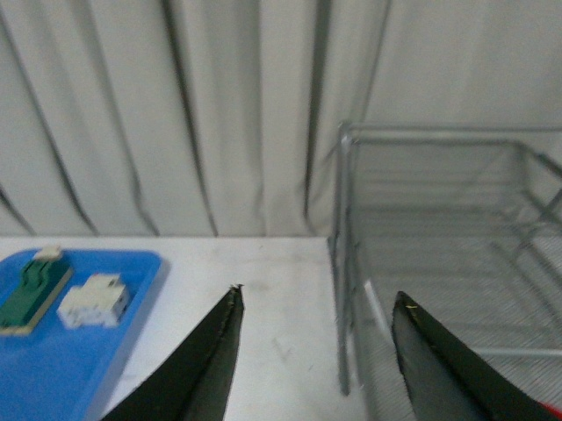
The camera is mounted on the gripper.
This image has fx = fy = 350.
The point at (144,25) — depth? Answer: ~41.8 centimeters.
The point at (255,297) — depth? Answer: ~51.0 centimeters.
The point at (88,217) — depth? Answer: ~61.3 centimeters.
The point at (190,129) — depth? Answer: ~51.0 centimeters.
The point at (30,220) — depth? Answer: ~61.4 centimeters.
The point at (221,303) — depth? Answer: ~8.9 centimeters.
